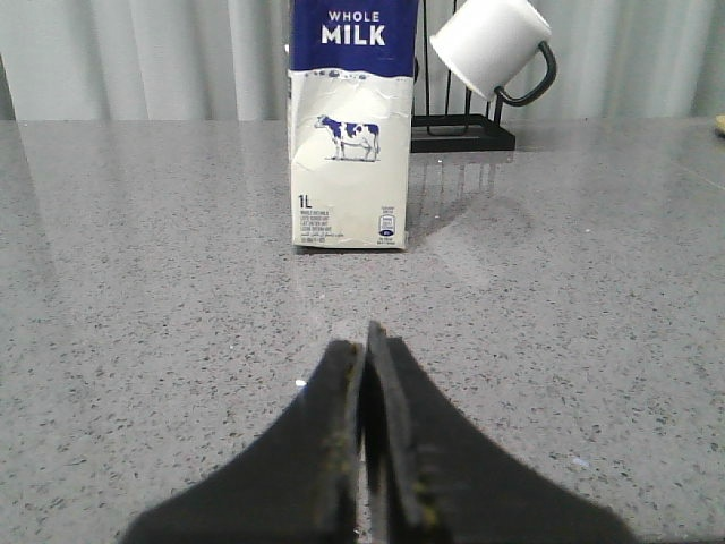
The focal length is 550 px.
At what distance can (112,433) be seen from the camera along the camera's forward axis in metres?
0.22

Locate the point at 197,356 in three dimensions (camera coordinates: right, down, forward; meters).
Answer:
(-0.078, 0.051, 0.262)

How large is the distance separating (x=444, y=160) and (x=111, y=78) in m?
0.47

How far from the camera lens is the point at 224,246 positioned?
1.231ft

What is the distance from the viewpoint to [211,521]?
5.7 cm

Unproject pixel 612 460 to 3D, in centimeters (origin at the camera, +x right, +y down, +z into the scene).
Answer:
(9.0, 7.8, 20.4)

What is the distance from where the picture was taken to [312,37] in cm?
31.1

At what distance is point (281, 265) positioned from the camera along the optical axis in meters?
0.35

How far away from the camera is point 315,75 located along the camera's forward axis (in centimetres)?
31.8

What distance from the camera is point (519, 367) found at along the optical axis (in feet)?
0.83

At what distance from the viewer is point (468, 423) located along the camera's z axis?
82 mm

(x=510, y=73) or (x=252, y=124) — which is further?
(x=252, y=124)

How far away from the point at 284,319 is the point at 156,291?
0.270 feet

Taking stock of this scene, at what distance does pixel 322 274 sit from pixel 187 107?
50.0 centimetres

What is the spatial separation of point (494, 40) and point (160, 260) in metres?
0.36

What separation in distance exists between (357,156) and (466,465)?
0.909ft

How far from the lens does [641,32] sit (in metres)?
0.76

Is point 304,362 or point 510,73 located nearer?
point 304,362

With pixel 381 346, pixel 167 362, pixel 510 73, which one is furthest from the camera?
pixel 510 73

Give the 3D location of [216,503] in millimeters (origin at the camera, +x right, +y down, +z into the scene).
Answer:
(-16, 28, 61)

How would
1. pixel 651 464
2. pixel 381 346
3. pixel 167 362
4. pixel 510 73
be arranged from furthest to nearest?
pixel 510 73 → pixel 167 362 → pixel 651 464 → pixel 381 346

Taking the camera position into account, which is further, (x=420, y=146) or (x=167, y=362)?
(x=420, y=146)

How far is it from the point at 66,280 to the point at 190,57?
47.5 cm
